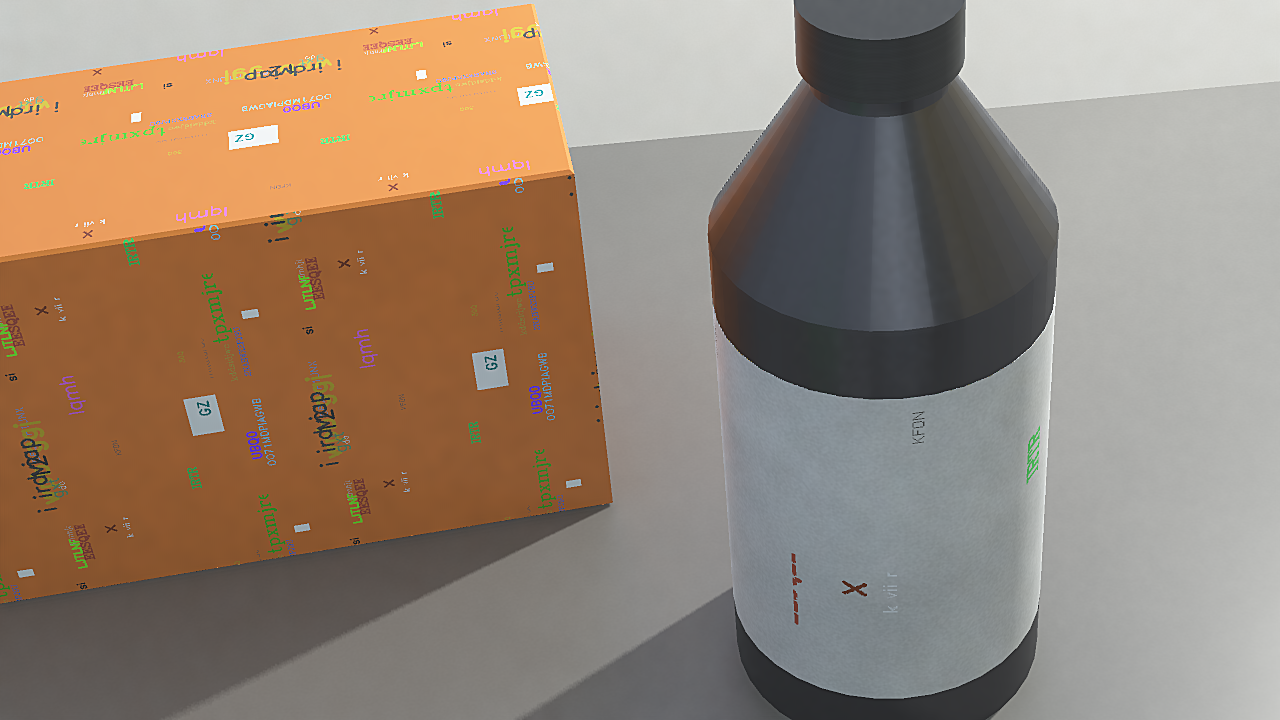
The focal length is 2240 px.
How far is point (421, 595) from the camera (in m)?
0.514
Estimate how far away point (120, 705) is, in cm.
49.5
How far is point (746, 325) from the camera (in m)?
0.414
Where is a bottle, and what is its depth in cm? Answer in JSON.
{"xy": [884, 378], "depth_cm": 40.5}
